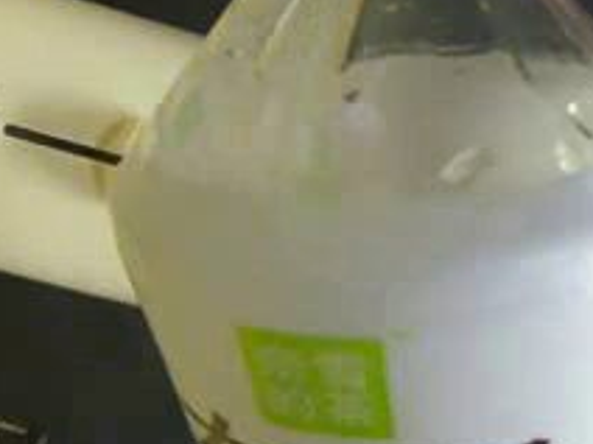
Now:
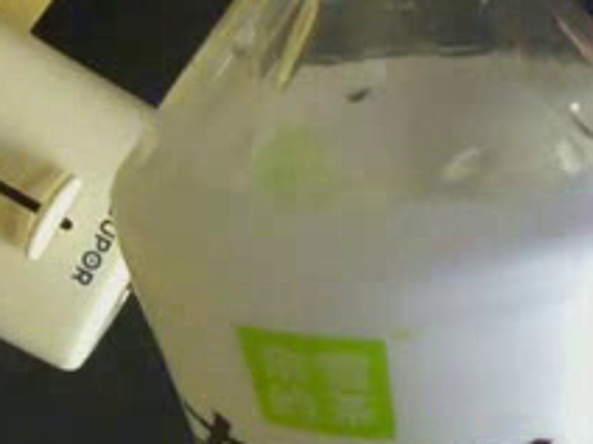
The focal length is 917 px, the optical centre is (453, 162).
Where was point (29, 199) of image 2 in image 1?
[107, 154]
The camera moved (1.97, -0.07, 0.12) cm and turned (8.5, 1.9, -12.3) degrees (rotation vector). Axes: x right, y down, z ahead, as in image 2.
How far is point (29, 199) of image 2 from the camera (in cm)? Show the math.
Same point in image 1: (107, 154)
Lens distortion: too large to triangulate
Depth by eye ~ 32.5 cm
